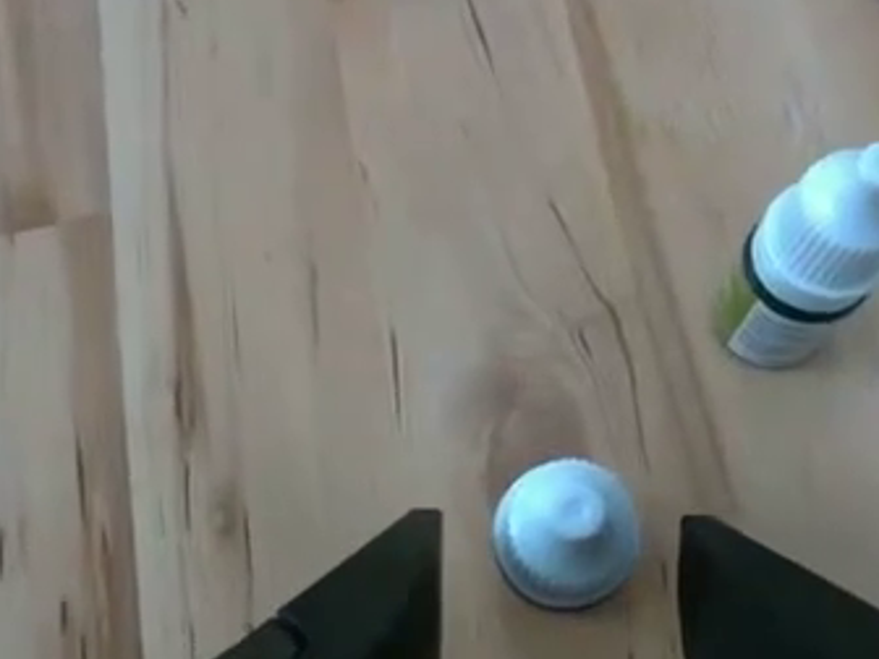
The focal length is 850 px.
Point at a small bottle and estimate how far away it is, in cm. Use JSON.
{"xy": [838, 220], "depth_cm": 10.2}
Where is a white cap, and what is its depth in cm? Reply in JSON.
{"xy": [563, 521], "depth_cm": 8.8}
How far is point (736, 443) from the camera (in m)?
0.137
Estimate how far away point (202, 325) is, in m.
0.145
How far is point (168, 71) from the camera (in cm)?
15.9
